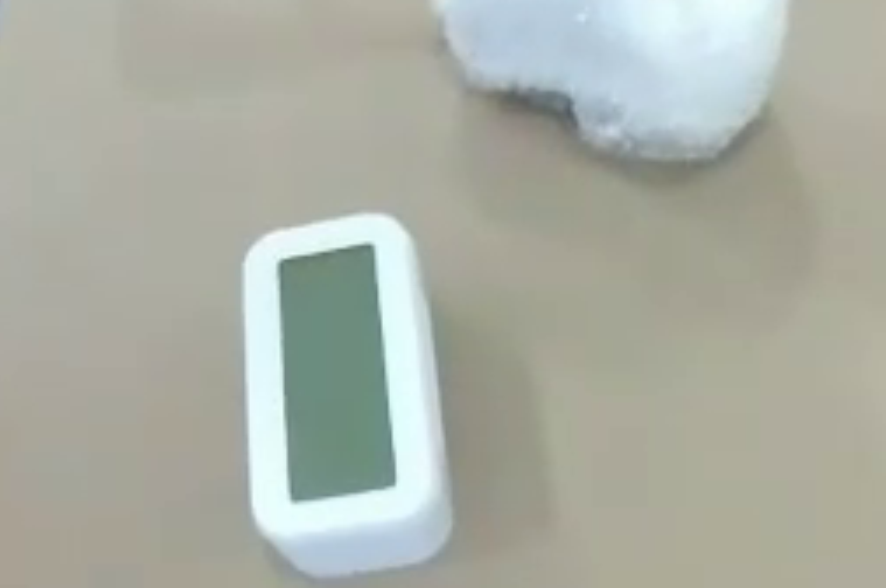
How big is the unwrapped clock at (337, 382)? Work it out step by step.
Actual size ≈ 14.1 cm
Edges: (322, 226), (357, 571)
Apparent size = √((357 − 322)² + (571 − 226)²) = 347 px
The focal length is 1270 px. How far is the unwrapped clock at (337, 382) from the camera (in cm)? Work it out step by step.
Depth = focal length × actual size ÷ apparent size = 1270 × 14.1 ÷ 347 = 51.6 cm
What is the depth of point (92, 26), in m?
0.656
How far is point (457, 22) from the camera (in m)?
0.546
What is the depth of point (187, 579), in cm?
51.0
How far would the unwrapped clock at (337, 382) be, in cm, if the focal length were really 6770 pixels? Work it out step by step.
Depth = focal length × actual size ÷ apparent size = 6770 × 14.1 ÷ 347 = 275.1 cm
